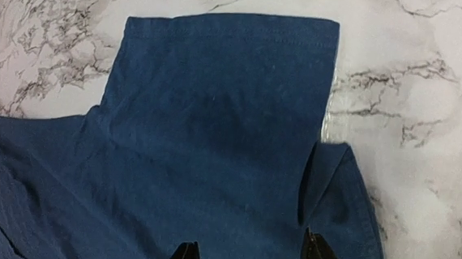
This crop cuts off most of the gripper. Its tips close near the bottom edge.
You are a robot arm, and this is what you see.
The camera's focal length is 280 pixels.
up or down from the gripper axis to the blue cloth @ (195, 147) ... down
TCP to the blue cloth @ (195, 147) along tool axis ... 106 millimeters
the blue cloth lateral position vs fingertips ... left by 33 millimeters
